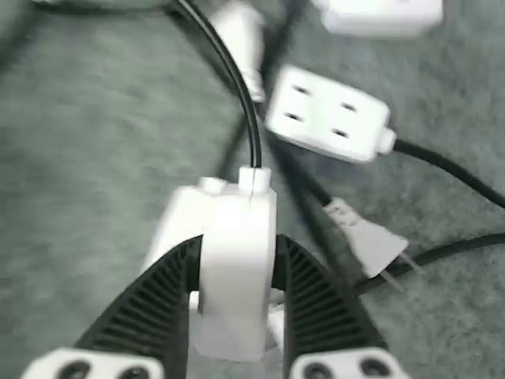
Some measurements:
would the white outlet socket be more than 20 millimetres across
Yes.
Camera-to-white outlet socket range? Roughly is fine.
The camera sees the white outlet socket at a depth of 159 millimetres.
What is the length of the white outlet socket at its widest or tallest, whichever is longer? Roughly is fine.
The real-world length of the white outlet socket comes to approximately 61 millimetres.
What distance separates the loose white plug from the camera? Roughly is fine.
In camera coordinates, the loose white plug has a depth of 170 millimetres.
